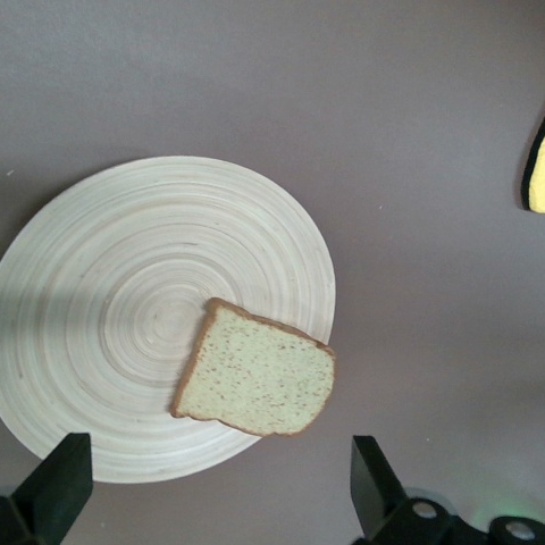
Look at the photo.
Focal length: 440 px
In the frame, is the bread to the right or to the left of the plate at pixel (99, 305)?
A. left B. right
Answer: B. right
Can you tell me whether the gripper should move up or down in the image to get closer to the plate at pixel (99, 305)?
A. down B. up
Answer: B. up
